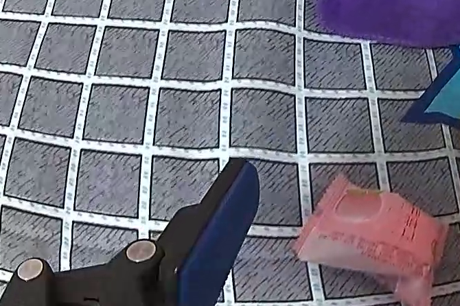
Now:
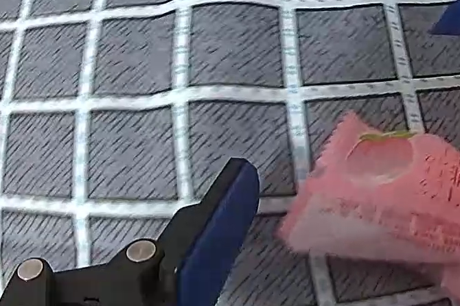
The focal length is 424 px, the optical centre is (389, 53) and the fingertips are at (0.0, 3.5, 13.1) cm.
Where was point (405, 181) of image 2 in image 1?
[375, 221]
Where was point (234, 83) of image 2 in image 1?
[263, 147]
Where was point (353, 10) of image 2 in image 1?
[346, 101]
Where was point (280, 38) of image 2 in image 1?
[294, 118]
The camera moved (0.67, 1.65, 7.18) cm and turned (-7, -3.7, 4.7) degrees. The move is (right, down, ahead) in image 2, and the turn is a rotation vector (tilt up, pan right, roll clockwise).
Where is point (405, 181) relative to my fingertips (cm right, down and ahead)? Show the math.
Same point in image 1: (375, 221)
Lens distortion: too large to triangulate
Estimated depth ~ 12.2 cm
Right of the camera = (x - centre x) * depth / focal length = (405 - 389) * 12.2 / 424 = 0.5 cm
Down from the camera = (y - centre y) * depth / focal length = (181 - 53) * 12.2 / 424 = 3.7 cm
From the fingertips = (right, down, depth) - fingertips = (0.5, 3.7, 12.2) - (0.0, 3.5, 13.1) = (0.5, 0.2, -0.9) cm
Is that point where the fingertips would close? yes
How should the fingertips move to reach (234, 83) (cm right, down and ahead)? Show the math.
Same point in image 1: (263, 147)
Lens distortion: small
Corrected for the turn = (263, 147) rotated by (7, 3.7, -4.7) degrees = (300, 101)
Parallax in x = 300 - 234 = 66 px
Pixels from centre = 300 - 389 = -89 px
Depth = (focal length * move right - pixels from centre * move ahead) / parallax = (424 * 0.67 - (-89) * 7.18) / 66 = (284.08 - (-639.02)) / 66 = 923.1 / 66 = 14.0 cm
Right of the camera ~ -5.4 cm
Down from the camera ~ 1.0 cm
From the fingertips = (right, down, depth) - fingertips = (-5.4, 1.0, 14.0) - (0.0, 3.5, 13.1) = (-5.4, -2.5, 0.9) cm
Is that point where the fingertips would close? no
